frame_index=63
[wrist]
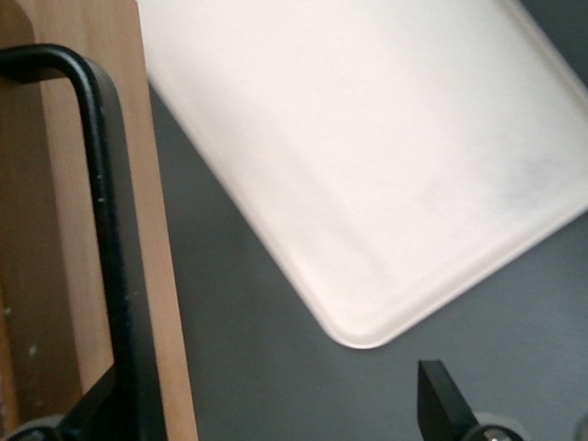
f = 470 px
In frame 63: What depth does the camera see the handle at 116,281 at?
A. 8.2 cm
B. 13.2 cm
B

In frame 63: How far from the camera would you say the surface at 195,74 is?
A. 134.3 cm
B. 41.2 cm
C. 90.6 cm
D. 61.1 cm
B

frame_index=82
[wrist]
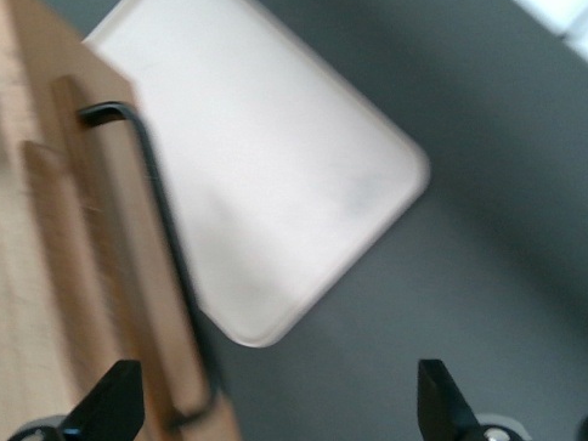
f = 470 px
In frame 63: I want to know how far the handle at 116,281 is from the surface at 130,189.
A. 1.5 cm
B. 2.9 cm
B

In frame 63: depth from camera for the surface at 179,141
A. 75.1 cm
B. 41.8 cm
B

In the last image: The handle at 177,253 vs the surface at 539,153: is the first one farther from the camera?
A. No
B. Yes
A

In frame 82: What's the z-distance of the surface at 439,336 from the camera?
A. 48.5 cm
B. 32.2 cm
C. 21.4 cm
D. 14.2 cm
A

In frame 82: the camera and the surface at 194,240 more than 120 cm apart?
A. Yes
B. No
B

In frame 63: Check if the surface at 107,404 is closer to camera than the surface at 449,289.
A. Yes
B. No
A

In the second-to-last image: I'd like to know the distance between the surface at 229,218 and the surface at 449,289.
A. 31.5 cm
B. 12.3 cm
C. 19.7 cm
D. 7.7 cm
C

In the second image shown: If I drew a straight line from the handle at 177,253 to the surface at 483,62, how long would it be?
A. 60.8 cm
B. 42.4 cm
B

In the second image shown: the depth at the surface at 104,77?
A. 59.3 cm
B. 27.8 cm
B

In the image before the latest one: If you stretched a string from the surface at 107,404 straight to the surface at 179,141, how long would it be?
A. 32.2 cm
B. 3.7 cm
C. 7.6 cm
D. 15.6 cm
A

